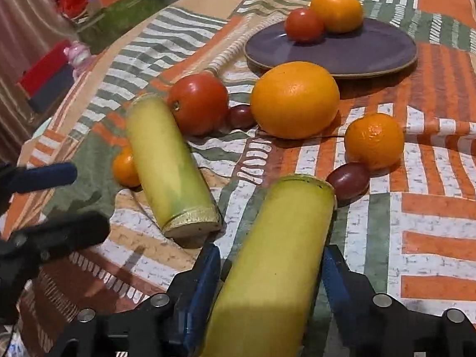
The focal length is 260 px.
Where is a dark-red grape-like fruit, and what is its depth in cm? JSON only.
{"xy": [347, 179], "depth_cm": 13.5}
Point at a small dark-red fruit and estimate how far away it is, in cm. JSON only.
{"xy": [241, 115], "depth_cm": 19.5}
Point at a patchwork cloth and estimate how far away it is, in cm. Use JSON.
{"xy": [475, 230], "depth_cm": 10.9}
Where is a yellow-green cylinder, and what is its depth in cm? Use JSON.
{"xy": [272, 287], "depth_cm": 8.5}
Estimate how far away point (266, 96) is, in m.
0.16
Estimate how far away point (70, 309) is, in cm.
11.2
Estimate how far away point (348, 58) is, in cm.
23.0
